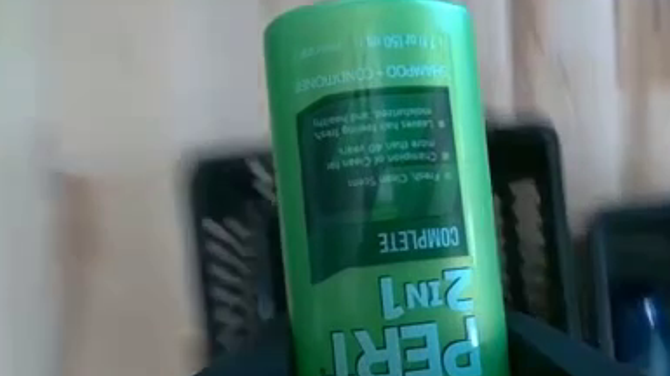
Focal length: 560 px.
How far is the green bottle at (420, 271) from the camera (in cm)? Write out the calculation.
Actual size ≈ 3.5 cm
Edges: (286, 281), (498, 266)
Size in the image = √((498 - 286)² + (281 - 266)²) = 213 px
Depth = focal length × actual size / size in the image = 560 × 3.5 / 213 = 9.2 cm
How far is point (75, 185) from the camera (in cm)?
21.0
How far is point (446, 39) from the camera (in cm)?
9.4
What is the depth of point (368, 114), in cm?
9.0
